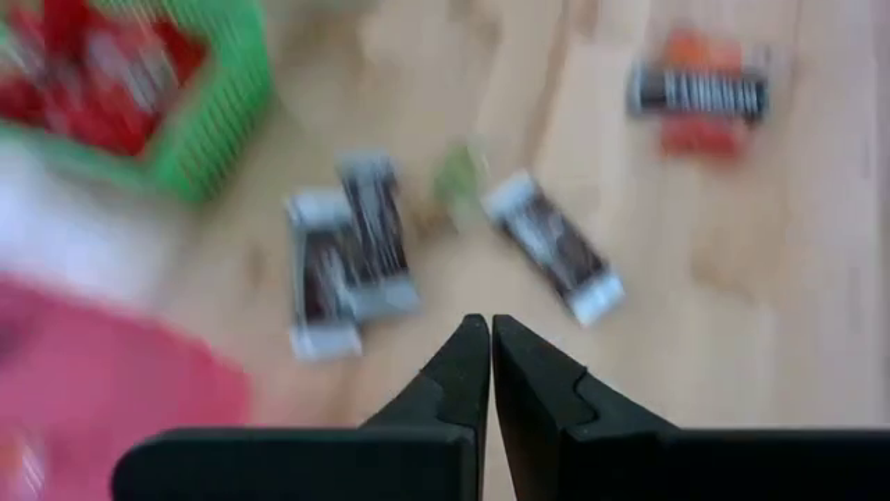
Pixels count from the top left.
- What is the maximum extent of the chocolate bar at <526, 216>? Use centimeters. Format: JSON
- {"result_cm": 8.6}
